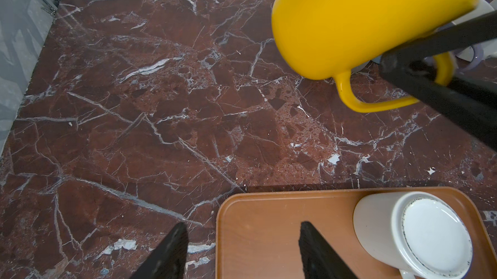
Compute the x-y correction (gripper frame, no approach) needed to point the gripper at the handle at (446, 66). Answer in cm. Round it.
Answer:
right 11 centimetres, then up 7 centimetres
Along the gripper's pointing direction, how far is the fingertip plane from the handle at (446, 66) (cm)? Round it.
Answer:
4 centimetres
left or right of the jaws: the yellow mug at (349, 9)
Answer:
right
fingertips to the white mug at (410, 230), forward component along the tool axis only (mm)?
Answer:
68 millimetres
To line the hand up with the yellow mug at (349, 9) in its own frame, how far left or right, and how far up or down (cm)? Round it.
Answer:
right 5 centimetres, then up 9 centimetres
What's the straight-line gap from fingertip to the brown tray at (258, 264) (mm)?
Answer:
207 millimetres
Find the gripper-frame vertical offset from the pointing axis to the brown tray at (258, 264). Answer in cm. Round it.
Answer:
down 19 centimetres
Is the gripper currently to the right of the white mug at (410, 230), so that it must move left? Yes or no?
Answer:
no
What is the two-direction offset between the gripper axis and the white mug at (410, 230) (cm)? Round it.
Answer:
right 18 centimetres, then down 9 centimetres
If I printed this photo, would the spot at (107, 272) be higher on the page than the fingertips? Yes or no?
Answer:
no
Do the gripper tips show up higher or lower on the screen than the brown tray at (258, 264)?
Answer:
higher
